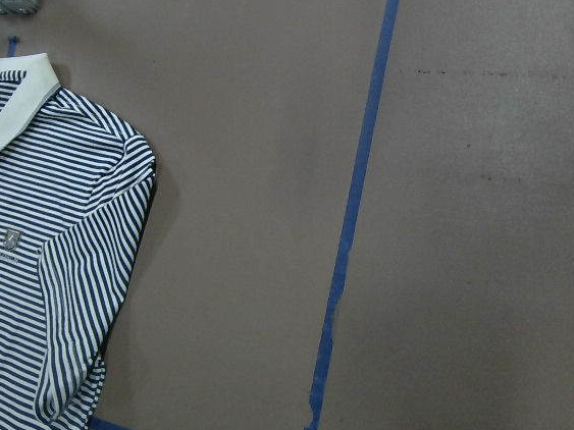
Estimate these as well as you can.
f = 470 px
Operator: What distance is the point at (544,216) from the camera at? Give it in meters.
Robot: 0.321 m.
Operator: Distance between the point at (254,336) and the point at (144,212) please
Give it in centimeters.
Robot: 14.4 cm.
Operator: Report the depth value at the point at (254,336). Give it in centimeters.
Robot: 36.2 cm.
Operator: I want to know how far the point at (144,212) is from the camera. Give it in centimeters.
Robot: 40.7 cm.
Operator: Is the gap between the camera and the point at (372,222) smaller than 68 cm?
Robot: Yes.
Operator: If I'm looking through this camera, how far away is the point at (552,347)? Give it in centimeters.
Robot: 30.4 cm.
